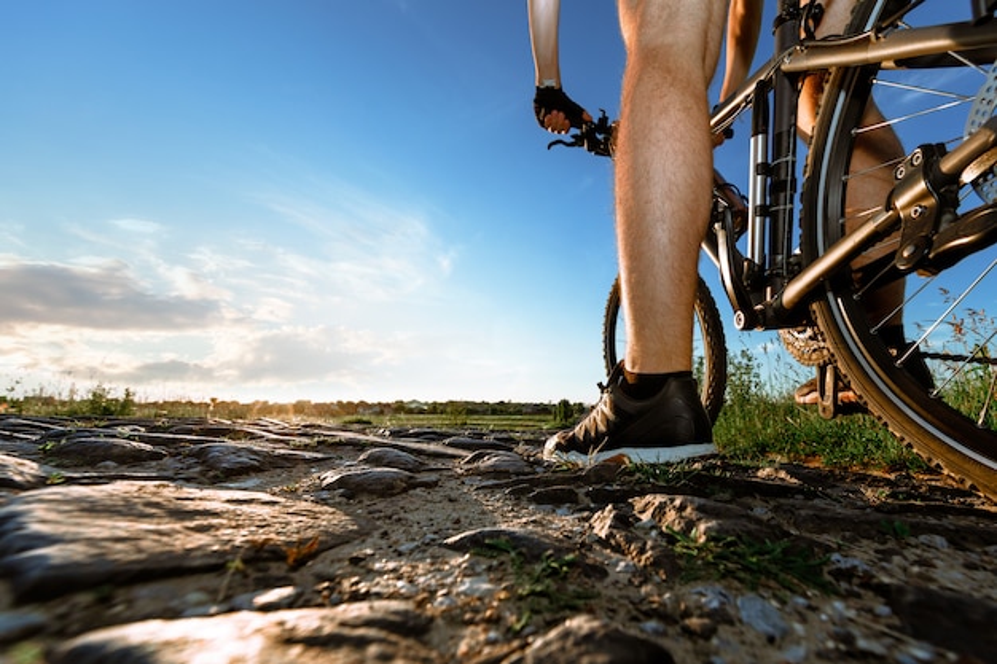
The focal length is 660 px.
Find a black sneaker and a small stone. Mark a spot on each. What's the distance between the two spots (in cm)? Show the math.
Black sneaker: pixel (639, 427), depth ≈ 81.3 cm
Small stone: pixel (105, 451), depth ≈ 93.8 cm
Offset across the image ≈ 73.4 cm
Depth offset = 93.8 - 81.3 = 12.5 cm
Total distance = √(offset across the image² + depth offset²) = √(73.4² + 12.5²) = 74.5 cm
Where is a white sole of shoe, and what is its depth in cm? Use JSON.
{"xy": [641, 454], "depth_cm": 80.4}
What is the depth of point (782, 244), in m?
0.894
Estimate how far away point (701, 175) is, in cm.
79.9
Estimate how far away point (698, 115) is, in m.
0.803
